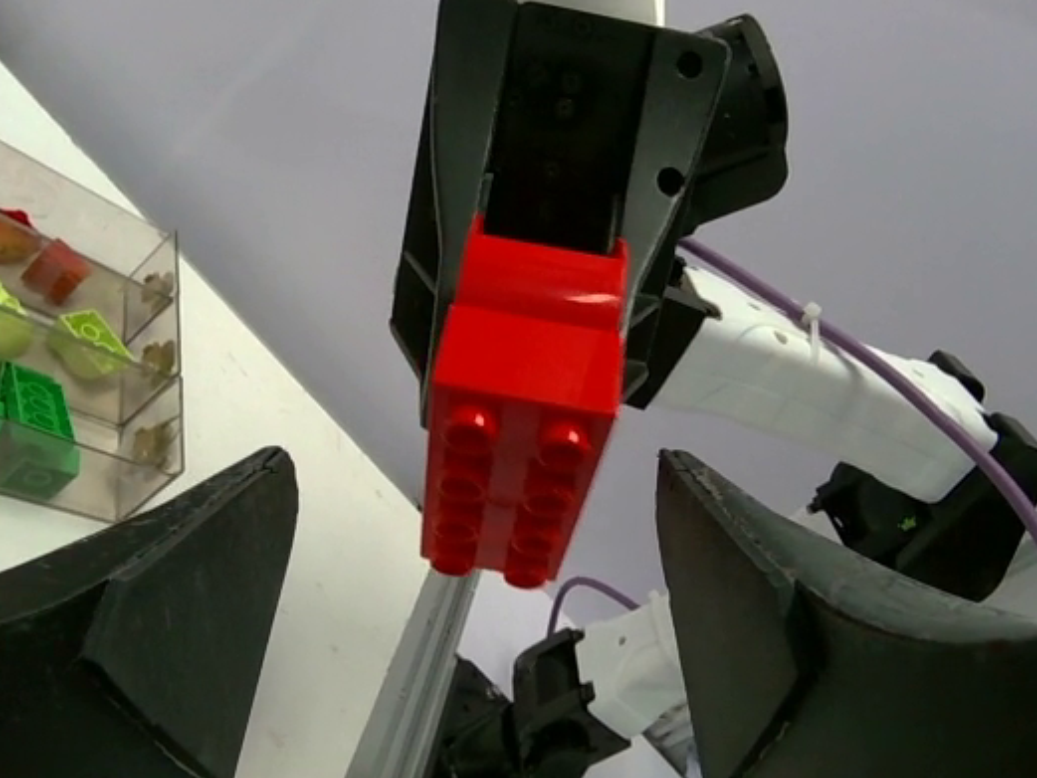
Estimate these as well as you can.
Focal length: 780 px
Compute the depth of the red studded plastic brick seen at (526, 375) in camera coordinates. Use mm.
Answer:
132
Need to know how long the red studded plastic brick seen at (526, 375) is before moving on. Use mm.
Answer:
68
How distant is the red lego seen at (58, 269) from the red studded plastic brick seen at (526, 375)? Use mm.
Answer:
505
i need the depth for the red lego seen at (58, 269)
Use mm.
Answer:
528
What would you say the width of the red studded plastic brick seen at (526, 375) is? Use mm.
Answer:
31
